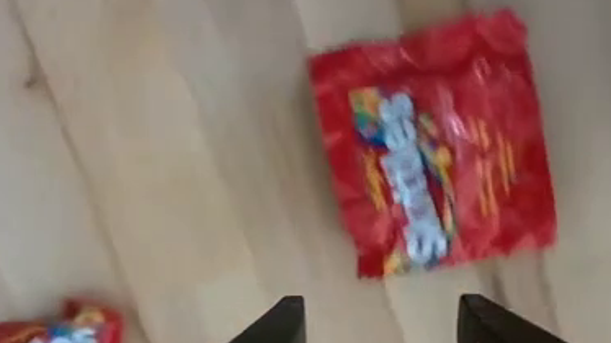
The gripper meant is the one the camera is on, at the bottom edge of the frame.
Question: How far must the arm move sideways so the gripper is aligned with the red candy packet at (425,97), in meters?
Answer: I'd say 0.016 m right.

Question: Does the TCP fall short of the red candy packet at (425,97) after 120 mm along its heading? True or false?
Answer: False.

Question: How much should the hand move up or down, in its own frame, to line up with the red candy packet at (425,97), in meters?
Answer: Go 0.036 m up.

